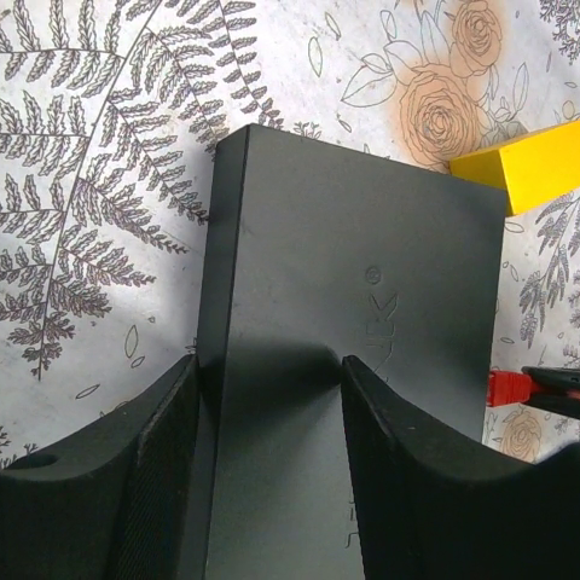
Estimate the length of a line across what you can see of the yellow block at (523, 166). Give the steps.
Real size: about 2.6 cm
Endpoints: (514, 139), (537, 205)
Size in the image = sqrt((537 - 514)^2 + (205 - 139)^2) = 70 px
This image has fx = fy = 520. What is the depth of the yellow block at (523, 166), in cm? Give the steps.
Distance = focal length * real size / size in the image = 520 * 2.6 / 70 = 19.3 cm
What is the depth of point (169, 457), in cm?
10.0
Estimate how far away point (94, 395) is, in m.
0.144
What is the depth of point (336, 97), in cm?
17.5
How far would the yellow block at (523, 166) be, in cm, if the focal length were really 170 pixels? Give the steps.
Distance = focal length * real size / size in the image = 170 * 2.6 / 70 = 6.3 cm
